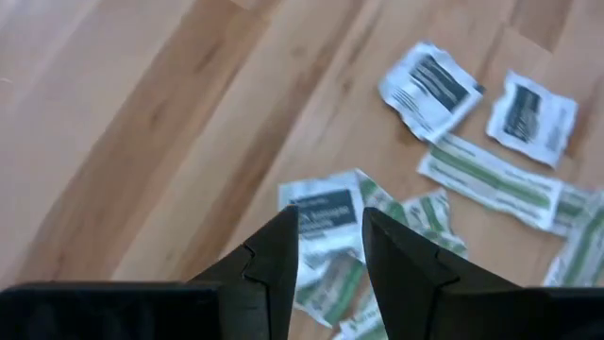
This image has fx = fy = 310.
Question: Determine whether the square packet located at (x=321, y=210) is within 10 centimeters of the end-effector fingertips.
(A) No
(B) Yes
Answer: (B)

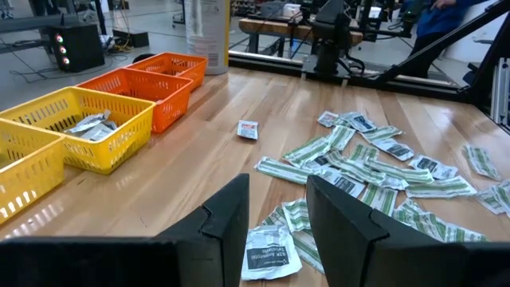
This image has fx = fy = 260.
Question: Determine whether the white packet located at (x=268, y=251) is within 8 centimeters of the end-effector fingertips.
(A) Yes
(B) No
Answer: (B)

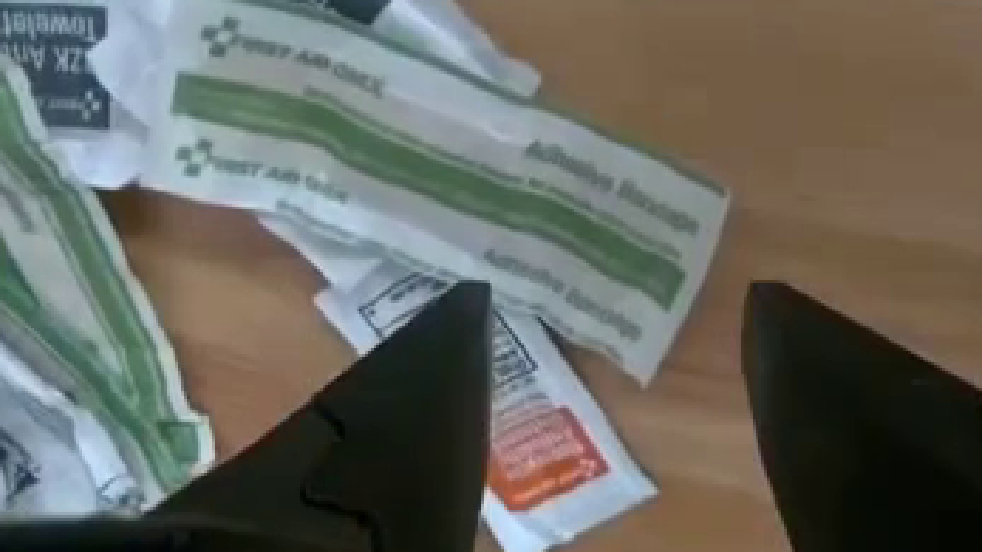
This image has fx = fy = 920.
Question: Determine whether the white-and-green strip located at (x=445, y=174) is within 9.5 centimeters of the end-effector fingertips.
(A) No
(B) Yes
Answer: (B)

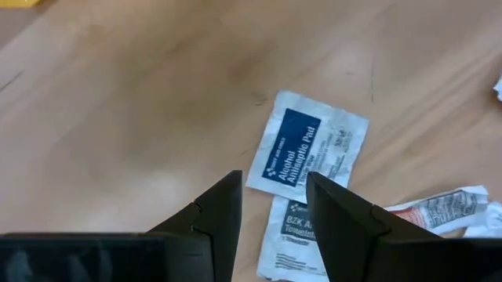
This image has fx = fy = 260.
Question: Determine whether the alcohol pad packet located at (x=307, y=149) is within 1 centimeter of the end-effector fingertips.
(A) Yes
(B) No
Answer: (B)

